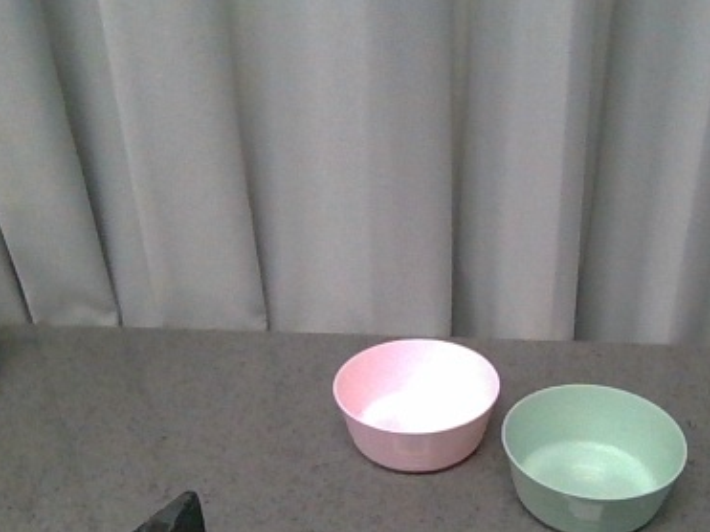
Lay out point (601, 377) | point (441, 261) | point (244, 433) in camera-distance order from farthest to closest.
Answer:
point (441, 261)
point (601, 377)
point (244, 433)

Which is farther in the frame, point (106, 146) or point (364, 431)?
point (106, 146)

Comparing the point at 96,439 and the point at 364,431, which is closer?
the point at 364,431

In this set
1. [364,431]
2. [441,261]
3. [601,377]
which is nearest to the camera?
[364,431]

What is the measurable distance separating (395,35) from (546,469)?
1.094ft

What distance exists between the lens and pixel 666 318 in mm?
665

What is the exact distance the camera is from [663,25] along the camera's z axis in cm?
58.2

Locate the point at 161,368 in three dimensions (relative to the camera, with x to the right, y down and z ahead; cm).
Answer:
(-16.6, 9.0, 67.8)

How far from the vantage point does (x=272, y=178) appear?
67.3 cm

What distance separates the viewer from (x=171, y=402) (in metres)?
0.626

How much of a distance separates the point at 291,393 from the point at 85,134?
0.917ft

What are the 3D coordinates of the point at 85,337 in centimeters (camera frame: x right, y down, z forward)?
(-24.8, 6.8, 73.3)

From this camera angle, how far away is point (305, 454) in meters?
0.554

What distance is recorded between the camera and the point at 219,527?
19.28 inches

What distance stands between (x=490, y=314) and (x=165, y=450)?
0.312 meters

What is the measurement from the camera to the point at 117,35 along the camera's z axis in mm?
604

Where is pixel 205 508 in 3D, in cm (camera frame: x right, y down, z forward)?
(-9.9, 16.2, 50.8)

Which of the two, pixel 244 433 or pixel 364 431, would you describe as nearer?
pixel 364 431

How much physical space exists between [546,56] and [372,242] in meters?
0.206

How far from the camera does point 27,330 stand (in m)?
0.755

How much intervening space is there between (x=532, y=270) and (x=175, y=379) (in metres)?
0.321

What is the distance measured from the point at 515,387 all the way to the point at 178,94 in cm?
35.5

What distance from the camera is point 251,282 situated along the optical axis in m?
0.715
